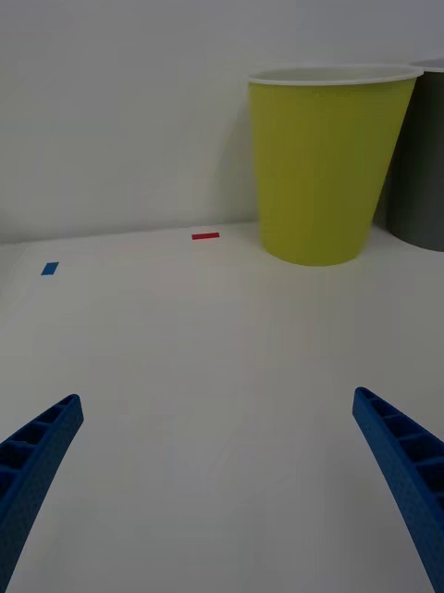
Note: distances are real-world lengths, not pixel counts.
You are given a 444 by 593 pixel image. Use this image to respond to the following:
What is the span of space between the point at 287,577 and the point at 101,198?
22.25 inches

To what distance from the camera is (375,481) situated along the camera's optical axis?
260mm

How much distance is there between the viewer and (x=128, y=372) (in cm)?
36.2

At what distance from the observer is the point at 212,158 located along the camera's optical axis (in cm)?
58.3

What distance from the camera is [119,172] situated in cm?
58.2

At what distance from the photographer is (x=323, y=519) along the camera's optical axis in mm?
240

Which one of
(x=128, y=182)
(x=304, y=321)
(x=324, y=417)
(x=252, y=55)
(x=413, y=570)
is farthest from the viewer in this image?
(x=128, y=182)

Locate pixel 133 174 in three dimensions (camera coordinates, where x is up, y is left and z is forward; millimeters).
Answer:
(200, 141, 586)

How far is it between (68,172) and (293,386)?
482 millimetres

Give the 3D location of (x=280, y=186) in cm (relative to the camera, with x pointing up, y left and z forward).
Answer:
(14.2, -7.7, 46.2)

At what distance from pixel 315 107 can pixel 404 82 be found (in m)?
0.094

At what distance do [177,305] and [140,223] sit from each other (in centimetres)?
24.5

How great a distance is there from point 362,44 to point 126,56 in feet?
1.087

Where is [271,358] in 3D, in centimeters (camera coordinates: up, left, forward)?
(-6.0, -5.2, 36.9)

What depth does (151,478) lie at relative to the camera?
0.880ft

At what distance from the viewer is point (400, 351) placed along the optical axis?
367 millimetres

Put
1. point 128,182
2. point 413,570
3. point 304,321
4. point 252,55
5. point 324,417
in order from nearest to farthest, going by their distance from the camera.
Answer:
1. point 413,570
2. point 324,417
3. point 304,321
4. point 252,55
5. point 128,182

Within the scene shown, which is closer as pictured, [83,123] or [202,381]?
[202,381]

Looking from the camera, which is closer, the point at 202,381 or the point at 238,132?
the point at 202,381

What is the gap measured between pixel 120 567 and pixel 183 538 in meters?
0.041

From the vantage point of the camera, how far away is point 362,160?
16.49 inches

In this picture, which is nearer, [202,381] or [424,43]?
[202,381]

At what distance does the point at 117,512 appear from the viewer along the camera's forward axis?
0.249 metres
